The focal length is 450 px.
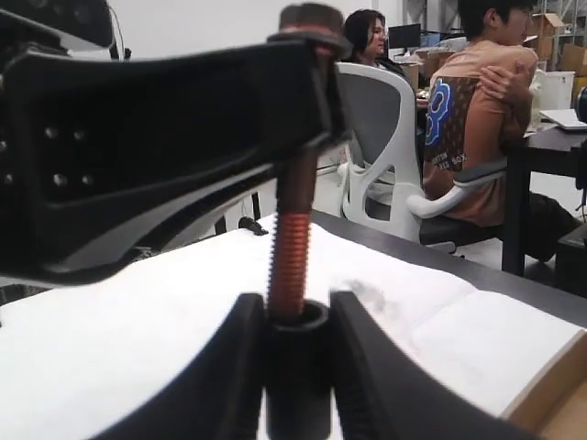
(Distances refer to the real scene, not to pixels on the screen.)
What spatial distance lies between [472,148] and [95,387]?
4.367ft

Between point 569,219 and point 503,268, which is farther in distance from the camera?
point 569,219

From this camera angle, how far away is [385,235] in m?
0.752

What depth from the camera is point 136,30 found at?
321.6cm

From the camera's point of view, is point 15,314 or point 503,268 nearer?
point 15,314

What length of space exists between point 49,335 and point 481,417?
592mm

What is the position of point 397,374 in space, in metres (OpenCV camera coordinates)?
(0.018, 0.030, 0.078)

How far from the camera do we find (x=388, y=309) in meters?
0.532

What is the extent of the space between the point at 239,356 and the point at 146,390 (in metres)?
0.404

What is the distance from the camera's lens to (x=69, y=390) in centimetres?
44.6

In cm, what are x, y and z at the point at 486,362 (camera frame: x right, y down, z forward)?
(18.3, 15.5, 43.2)

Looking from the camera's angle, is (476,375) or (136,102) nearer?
(136,102)

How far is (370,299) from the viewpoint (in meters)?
0.557

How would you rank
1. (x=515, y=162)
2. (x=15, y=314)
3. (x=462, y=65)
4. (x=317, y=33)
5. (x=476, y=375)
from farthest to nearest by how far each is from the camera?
(x=462, y=65)
(x=515, y=162)
(x=15, y=314)
(x=476, y=375)
(x=317, y=33)

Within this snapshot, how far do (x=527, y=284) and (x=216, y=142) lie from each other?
569mm

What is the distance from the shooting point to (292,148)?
10.0 cm

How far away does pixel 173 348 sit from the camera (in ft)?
1.622

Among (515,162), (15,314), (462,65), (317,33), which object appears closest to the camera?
(317,33)

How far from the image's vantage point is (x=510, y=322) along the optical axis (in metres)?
0.490

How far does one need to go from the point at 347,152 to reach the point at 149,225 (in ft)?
5.355

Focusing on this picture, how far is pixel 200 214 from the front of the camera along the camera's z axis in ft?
0.381

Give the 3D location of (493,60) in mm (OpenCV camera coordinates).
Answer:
(623, -439, 1416)

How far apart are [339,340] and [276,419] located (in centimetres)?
2.6
